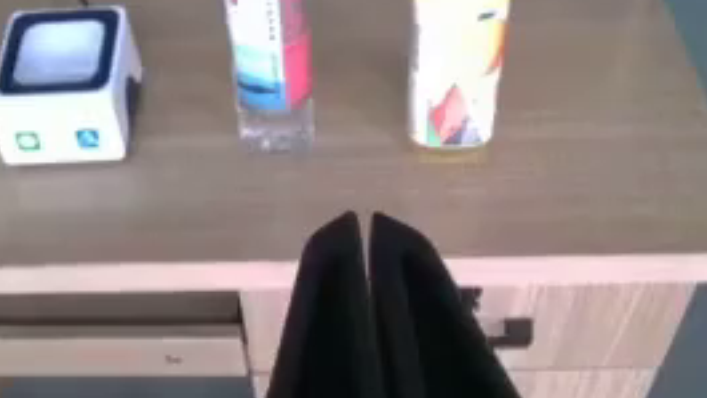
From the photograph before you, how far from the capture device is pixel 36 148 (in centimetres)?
62.1

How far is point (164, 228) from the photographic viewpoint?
0.600 metres

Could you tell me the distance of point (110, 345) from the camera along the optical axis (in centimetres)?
63.8

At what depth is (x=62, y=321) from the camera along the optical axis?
0.648 metres

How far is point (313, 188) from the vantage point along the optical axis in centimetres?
63.6

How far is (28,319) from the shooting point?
2.117 feet

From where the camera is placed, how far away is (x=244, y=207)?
24.36 inches
